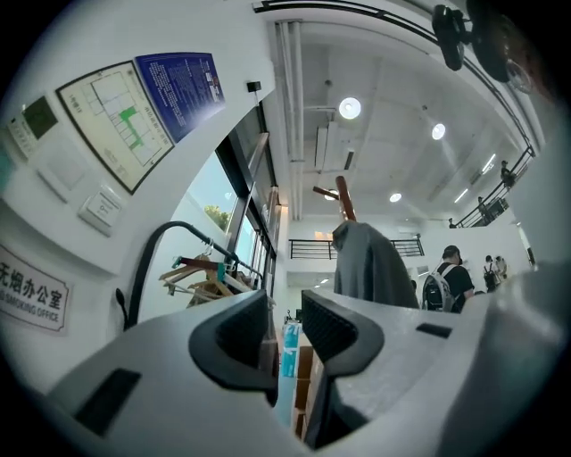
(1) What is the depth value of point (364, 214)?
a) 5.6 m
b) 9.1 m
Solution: a
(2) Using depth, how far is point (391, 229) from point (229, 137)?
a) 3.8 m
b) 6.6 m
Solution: b
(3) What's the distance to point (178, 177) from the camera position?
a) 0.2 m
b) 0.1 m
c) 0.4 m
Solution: c
